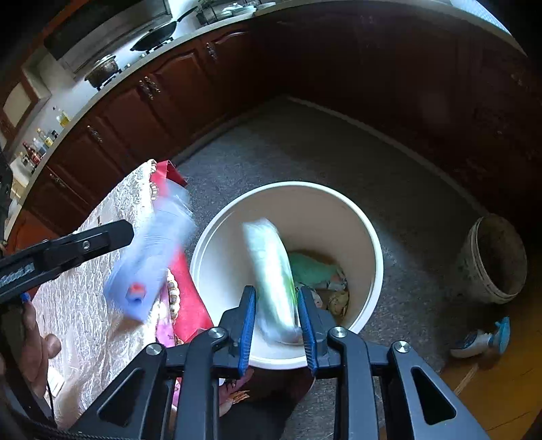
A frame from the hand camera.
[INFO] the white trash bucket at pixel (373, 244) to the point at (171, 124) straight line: 52.3 inches
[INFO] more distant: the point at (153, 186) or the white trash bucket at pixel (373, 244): the point at (153, 186)
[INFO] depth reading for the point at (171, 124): 41.5 inches
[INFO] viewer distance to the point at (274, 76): 45.6 inches
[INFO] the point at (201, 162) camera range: 48.2 inches
